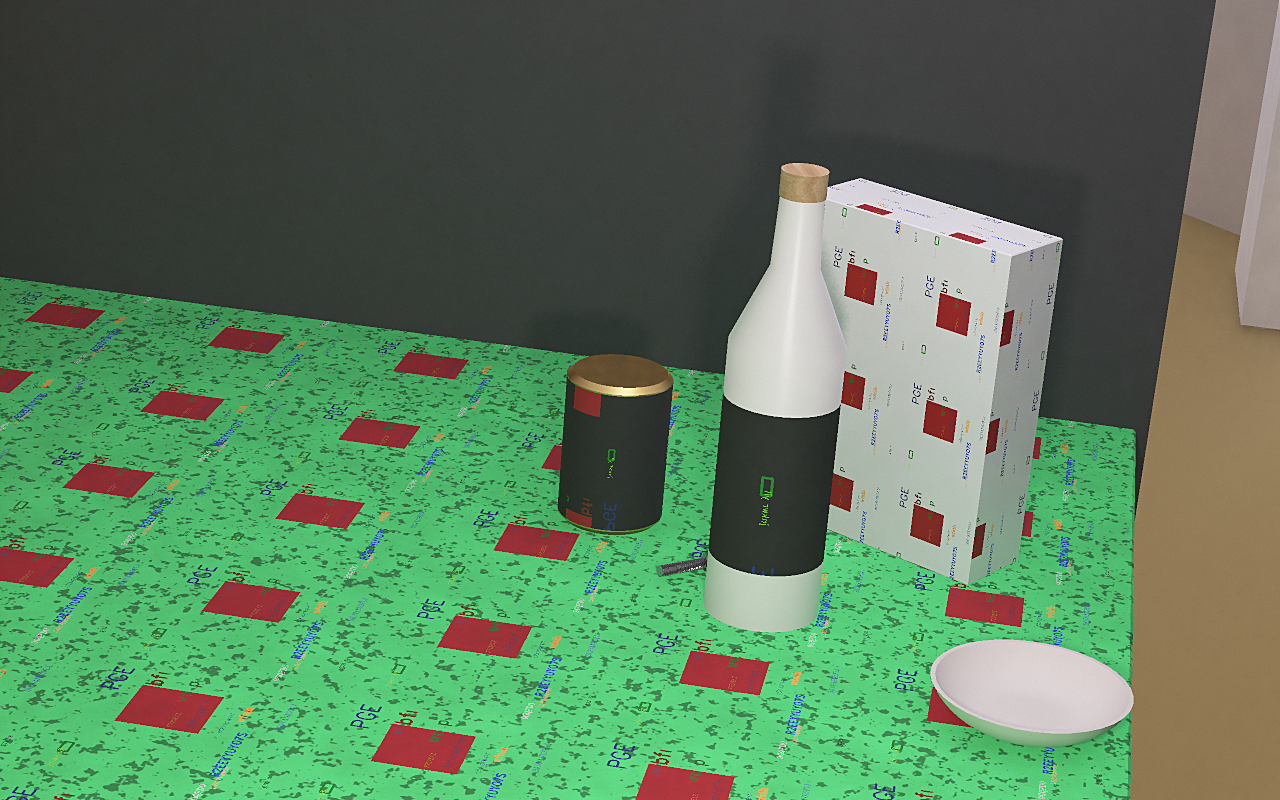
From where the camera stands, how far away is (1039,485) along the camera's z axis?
6.565ft

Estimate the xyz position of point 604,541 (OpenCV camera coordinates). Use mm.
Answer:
(-25, 98, 1843)

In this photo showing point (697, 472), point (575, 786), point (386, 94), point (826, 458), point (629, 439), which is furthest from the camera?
point (386, 94)

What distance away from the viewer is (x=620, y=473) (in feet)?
6.016

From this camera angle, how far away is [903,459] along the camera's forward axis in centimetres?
183.2

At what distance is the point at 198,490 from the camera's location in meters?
1.872

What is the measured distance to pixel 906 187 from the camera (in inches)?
82.38

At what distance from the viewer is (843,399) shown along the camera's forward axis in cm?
185.5

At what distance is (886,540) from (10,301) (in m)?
0.796

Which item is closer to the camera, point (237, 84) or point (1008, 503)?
point (1008, 503)

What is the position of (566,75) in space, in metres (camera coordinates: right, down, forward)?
(-0.058, -0.257, 2.111)

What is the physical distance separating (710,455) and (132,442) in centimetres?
42.8

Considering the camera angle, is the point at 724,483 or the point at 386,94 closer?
the point at 724,483

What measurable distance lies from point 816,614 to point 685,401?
389mm

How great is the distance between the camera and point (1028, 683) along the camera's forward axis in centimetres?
167.2

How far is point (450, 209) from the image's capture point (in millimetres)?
2167

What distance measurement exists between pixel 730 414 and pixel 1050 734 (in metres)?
0.291
